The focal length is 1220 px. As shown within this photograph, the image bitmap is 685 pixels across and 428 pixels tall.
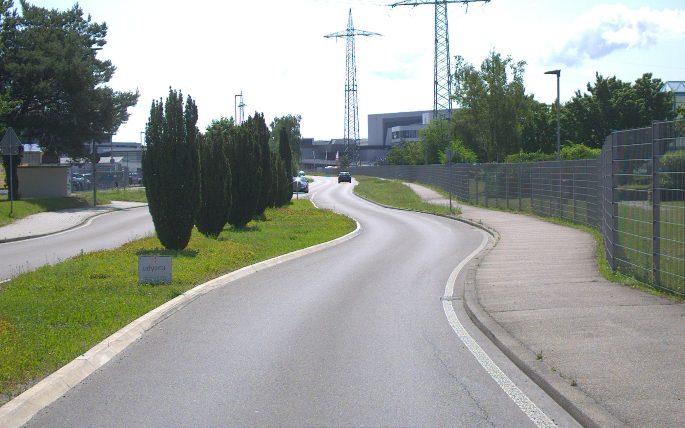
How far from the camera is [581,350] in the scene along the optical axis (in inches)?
406

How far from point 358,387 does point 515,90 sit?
2542 inches

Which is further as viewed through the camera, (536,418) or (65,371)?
(65,371)

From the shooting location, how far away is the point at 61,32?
6388cm

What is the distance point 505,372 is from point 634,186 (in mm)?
7754

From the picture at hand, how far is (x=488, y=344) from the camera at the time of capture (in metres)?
11.6

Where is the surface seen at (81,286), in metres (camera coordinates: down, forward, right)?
(1.07, 16.99, -3.60)

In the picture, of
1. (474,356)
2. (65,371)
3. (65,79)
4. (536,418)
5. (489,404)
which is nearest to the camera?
(536,418)

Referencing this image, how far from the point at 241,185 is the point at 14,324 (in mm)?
19850

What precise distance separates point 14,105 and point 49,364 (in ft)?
162

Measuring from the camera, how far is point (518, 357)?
10644mm

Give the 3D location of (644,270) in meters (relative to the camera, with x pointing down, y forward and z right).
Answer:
(0.82, 16.55, 4.12)

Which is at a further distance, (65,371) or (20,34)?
(20,34)

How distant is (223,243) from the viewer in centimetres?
2658

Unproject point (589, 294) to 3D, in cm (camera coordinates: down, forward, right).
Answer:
(102, 1486, 303)

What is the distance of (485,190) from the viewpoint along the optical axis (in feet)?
198

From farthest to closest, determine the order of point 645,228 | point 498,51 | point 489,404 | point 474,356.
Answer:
point 498,51 → point 645,228 → point 474,356 → point 489,404

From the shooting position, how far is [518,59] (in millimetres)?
75557

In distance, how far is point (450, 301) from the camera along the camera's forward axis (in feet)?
52.2

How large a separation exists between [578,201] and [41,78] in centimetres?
3162

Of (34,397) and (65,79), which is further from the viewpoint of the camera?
(65,79)

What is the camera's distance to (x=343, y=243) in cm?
3009

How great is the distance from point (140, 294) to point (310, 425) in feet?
28.8
